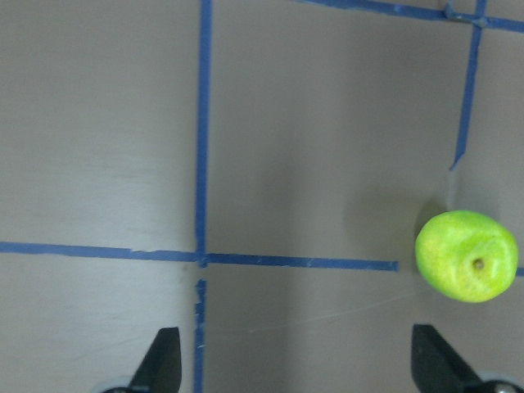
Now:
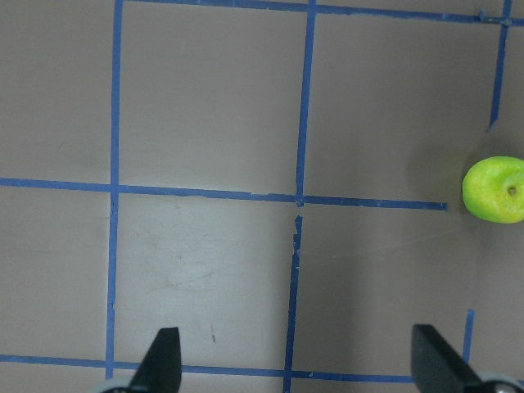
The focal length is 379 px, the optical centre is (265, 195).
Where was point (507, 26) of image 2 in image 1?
[480, 28]
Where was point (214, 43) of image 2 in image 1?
[70, 36]
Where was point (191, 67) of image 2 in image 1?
[36, 70]
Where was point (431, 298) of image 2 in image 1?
[372, 380]
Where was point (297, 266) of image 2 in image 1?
[201, 345]
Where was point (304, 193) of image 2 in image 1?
[208, 250]
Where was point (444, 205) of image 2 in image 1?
[394, 264]
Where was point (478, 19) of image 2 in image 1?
[444, 15]
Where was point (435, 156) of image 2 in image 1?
[382, 201]
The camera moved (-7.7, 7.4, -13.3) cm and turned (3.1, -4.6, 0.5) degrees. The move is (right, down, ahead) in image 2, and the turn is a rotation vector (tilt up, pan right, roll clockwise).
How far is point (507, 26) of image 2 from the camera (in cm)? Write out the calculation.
In image 1: (480, 28)
Lens distortion: small
With the camera's turn undone = (480, 28) rotated by (-3.1, 4.6, -0.5) degrees = (515, 42)
Parallax in y = 42 − 26 = 16 px
Pixels from centre = 42 − 195 = -153 px
Depth = (focal length × move down − pixels from centre × move ahead) / parallax = (379 × 7.4 − (-153) × (-13.3)) / 16 = (2804.6 − 2034.9) / 16 = 769.7 / 16 = 48.1 cm
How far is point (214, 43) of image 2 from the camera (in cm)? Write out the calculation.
In image 1: (70, 36)
Lens distortion: small
With the camera's turn undone = (70, 36) rotated by (-3.1, 4.6, -0.5) degrees = (109, 66)
Parallax in x = 109 − 214 = -105 px
Pixels from centre = 109 − 265 = -156 px
Depth = (focal length × move right − pixels from centre × move ahead) / parallax = (379 × (-7.7) − (-156) × (-13.3)) / (-105) = (-2918.3 − 2074.8) / (-105) = -4993.1 / (-105) = 47.6 cm
